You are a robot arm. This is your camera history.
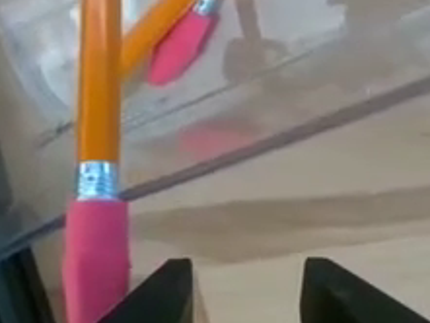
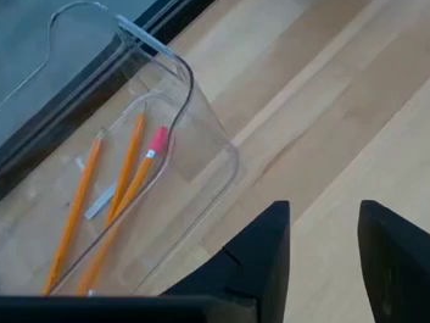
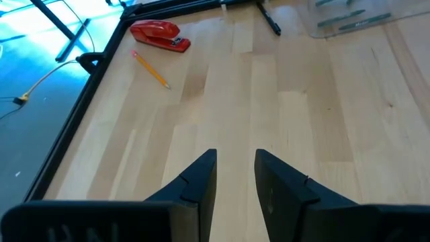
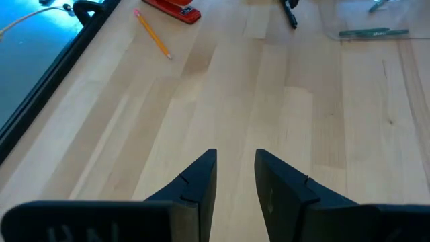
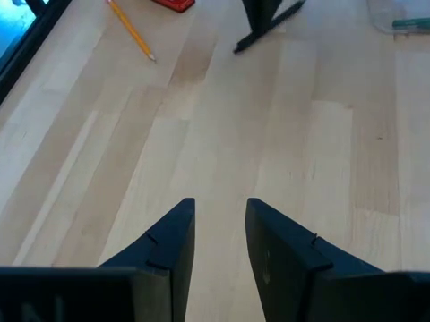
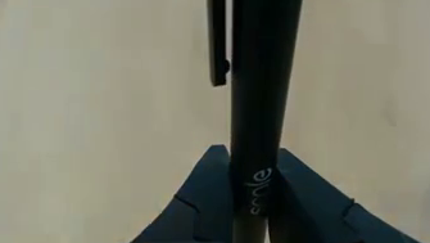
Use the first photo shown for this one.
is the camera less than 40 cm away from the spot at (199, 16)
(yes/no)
yes
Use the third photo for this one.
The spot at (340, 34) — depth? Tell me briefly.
41.2 cm from the camera.
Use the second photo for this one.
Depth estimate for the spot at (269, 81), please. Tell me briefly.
Roughly 35.7 cm from the viewpoint.
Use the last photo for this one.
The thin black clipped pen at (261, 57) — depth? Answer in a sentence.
The camera is 7.1 cm from the thin black clipped pen at (261, 57).
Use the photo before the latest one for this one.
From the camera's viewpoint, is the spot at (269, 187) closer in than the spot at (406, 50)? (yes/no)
yes
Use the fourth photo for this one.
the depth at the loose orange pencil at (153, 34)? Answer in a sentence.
The depth is 47.3 cm.
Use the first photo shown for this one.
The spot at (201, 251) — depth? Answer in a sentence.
The spot at (201, 251) sits about 20.9 cm away.
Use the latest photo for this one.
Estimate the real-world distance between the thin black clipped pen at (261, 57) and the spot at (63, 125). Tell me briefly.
Around 27.8 cm.
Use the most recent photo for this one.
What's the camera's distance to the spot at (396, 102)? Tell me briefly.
32.8 cm or so.
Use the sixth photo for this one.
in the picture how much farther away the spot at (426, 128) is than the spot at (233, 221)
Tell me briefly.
Estimated 25.5 cm.
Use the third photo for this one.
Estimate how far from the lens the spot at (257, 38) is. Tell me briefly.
Somewhere near 47.1 cm.
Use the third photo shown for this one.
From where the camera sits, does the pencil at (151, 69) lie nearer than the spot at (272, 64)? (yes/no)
no
